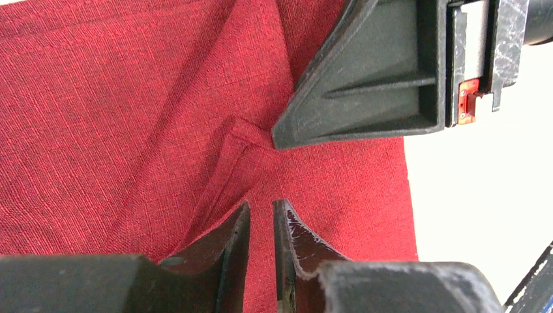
Compared with the fingertips, the cloth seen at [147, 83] sits off to the side by 6.4 centimetres to the left.
Counting only the direction the gripper points, the cloth is ahead of the jaw tips by 4.9 centimetres.
